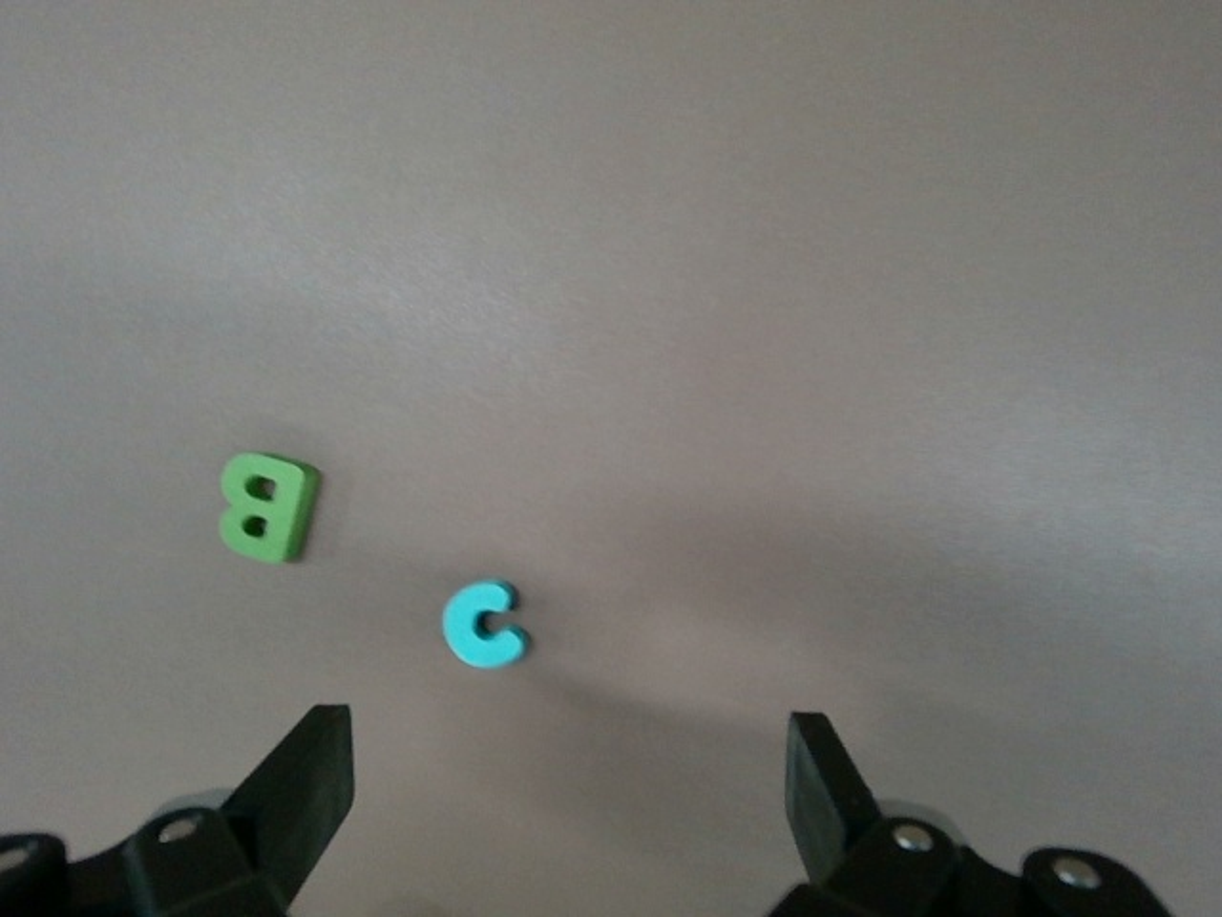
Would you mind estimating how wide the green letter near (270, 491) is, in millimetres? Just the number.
24
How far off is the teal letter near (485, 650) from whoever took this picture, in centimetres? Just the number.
21.9
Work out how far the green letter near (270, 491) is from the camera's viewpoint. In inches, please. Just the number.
8.9
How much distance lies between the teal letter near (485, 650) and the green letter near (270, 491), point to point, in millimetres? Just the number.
83
